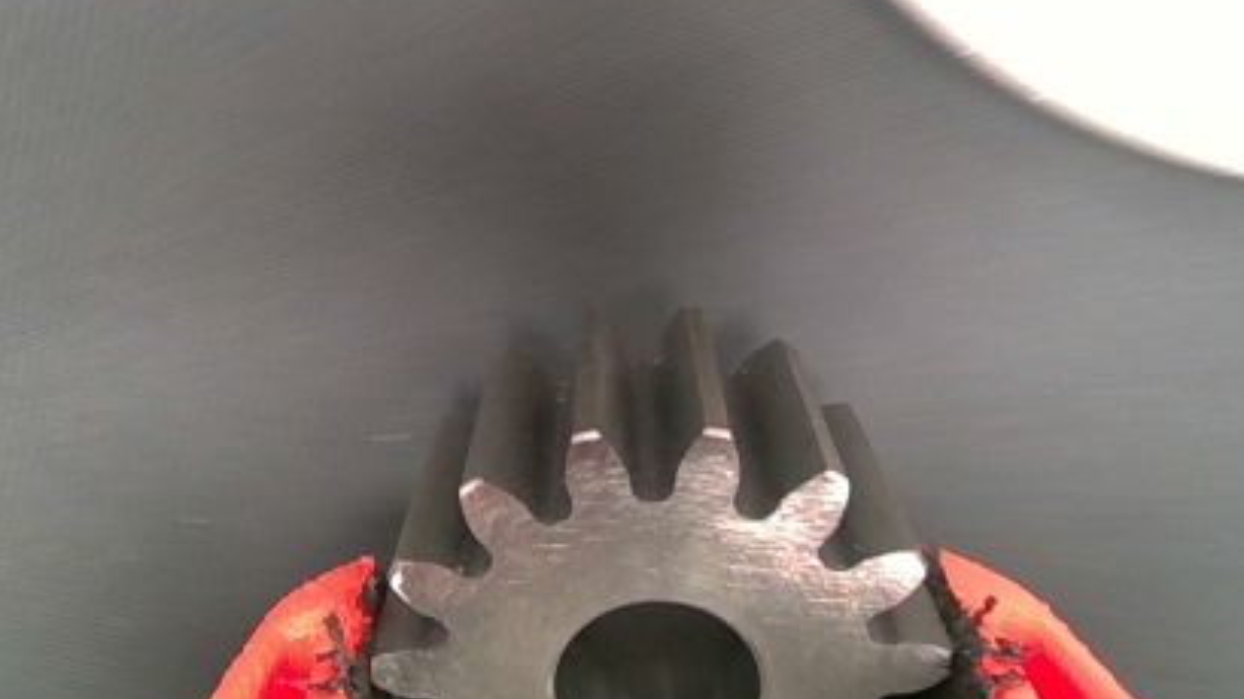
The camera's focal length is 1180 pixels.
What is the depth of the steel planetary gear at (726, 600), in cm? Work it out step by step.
True size: about 3.8 cm
Edges: (381, 684), (919, 554)
Size in the image = sqrt((919 - 381)^2 + (684 - 554)^2) = 553 px
Depth = focal length * true size / size in the image = 1180 * 3.8 / 553 = 8.1 cm
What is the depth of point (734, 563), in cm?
7.9
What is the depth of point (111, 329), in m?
0.113
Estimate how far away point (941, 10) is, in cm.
9.5
